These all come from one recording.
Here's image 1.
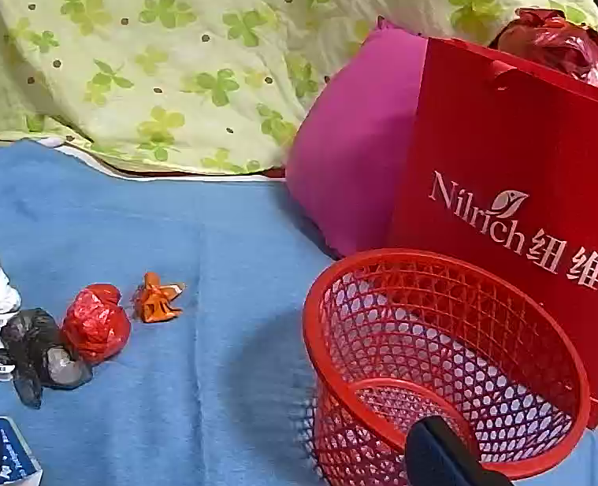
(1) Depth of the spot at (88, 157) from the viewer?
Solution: 872 mm
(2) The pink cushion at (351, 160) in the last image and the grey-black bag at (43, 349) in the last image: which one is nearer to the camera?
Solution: The grey-black bag
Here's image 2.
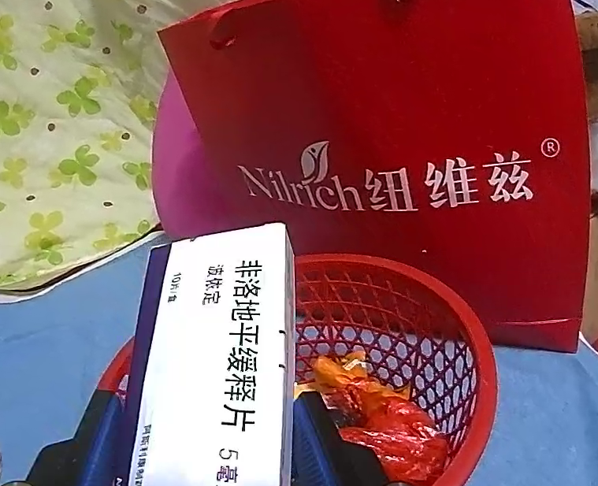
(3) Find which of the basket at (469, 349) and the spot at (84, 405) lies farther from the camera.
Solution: The spot at (84, 405)
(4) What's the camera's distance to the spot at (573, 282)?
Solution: 344 mm
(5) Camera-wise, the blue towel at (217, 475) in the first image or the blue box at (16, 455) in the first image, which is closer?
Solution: The blue box
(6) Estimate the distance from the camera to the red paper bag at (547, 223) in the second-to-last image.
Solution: 415 mm
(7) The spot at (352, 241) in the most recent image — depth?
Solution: 396 mm
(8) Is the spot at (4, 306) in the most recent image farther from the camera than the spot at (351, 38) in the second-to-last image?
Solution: Nope
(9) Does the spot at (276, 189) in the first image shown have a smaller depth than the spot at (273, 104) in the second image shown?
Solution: Nope
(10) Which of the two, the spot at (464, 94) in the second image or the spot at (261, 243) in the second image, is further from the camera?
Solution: The spot at (464, 94) in the second image
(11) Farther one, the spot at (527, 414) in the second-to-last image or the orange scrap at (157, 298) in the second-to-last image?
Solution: The orange scrap at (157, 298) in the second-to-last image
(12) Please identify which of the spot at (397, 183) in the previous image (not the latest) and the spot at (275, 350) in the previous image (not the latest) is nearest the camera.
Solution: The spot at (275, 350) in the previous image (not the latest)
